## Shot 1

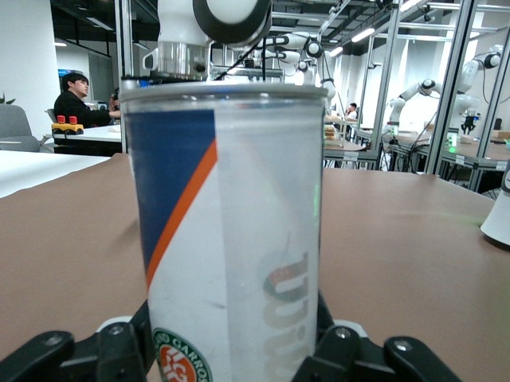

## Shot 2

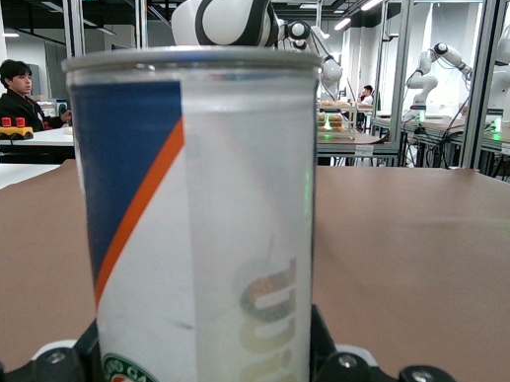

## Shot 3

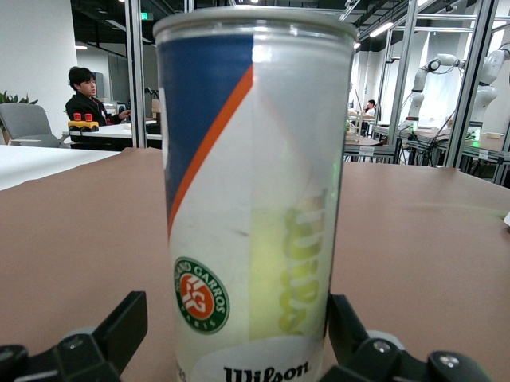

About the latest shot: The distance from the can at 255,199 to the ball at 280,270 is 2.6 centimeters.
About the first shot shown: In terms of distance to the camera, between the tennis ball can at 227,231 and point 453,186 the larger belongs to point 453,186.
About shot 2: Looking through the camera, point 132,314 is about 9.4 centimeters away.
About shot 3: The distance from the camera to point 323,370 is 22.5 centimeters.
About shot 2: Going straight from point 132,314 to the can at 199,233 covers 2.8 centimeters.
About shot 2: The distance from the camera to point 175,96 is 8.0 centimeters.
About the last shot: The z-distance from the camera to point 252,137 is 8.7 centimeters.
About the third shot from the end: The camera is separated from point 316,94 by 9.1 centimeters.
